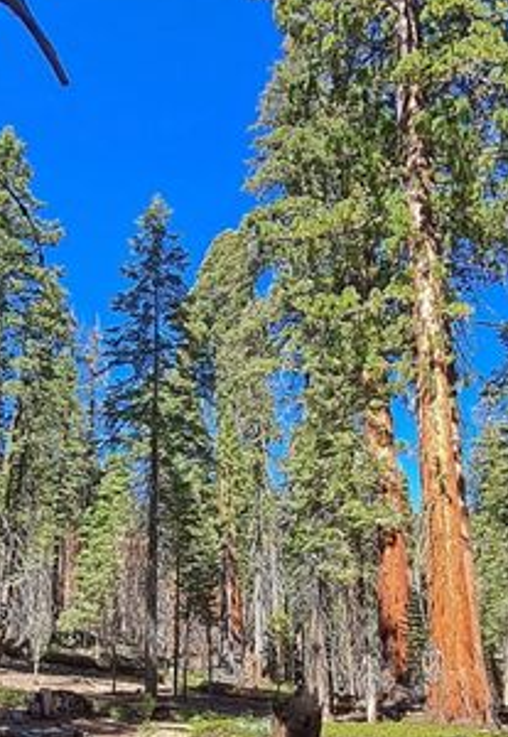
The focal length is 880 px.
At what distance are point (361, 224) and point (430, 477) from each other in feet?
13.1

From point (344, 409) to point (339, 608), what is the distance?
22153mm

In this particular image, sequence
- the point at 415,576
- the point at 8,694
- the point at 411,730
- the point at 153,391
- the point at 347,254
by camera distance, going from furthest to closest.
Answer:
the point at 415,576 > the point at 153,391 > the point at 8,694 > the point at 347,254 > the point at 411,730

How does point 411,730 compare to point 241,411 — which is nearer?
point 411,730

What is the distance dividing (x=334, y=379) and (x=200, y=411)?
1021cm

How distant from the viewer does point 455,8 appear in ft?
40.4

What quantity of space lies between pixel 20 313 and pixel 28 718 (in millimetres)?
13384

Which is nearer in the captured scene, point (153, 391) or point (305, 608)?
point (153, 391)

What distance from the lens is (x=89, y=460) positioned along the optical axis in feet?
148

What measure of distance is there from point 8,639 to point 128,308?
18118 millimetres

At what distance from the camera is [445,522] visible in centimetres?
1182

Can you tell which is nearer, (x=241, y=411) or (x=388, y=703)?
(x=388, y=703)

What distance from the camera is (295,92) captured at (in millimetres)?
14114

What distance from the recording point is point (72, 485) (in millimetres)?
43527

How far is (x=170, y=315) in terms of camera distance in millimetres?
22916

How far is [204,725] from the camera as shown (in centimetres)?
1415

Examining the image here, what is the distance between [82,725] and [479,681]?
20.4 feet

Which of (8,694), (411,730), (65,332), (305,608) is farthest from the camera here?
(305,608)

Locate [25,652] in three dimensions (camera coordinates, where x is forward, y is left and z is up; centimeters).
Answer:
(3432, 891, -1096)

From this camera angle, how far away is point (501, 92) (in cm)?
1201

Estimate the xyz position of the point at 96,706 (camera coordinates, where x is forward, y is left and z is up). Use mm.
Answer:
(17445, 3101, -6576)

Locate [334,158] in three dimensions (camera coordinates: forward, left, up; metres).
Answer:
(13.75, -1.26, 3.32)

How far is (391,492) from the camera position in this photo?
1573 cm
